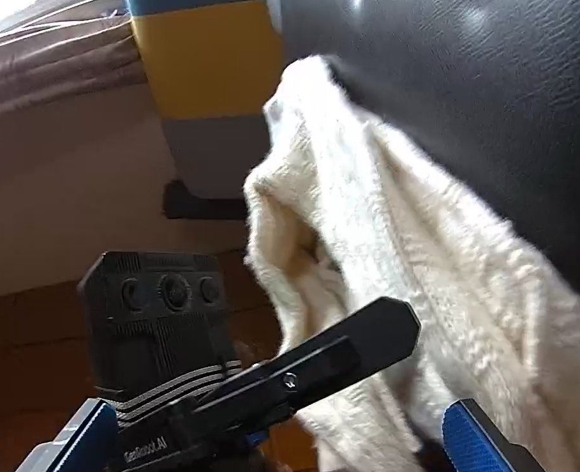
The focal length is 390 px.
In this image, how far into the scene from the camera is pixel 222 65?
1075mm

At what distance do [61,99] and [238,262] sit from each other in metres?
1.086

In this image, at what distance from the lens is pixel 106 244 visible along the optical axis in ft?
5.984

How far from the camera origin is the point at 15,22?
1057mm

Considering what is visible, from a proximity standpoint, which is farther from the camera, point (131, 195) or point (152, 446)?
point (131, 195)

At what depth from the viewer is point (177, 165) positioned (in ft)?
4.541

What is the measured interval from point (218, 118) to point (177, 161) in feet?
0.854

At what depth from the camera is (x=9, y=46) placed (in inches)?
37.70

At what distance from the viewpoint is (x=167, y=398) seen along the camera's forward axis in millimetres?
141

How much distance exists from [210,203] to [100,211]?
55.8 cm

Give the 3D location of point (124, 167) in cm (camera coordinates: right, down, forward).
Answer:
(-68.4, -29.8, 152.2)

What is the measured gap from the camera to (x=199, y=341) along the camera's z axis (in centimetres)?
16.7

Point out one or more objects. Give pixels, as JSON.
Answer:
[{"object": "sweater", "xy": [439, 283]}, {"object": "seat", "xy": [567, 28]}]

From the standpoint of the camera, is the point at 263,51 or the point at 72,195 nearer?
the point at 263,51

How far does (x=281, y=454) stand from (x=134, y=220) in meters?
1.224

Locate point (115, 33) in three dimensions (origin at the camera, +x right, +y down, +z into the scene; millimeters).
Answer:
(-549, -669, 1054)

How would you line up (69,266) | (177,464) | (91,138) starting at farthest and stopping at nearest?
(69,266) > (91,138) > (177,464)

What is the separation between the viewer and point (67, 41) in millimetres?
1010
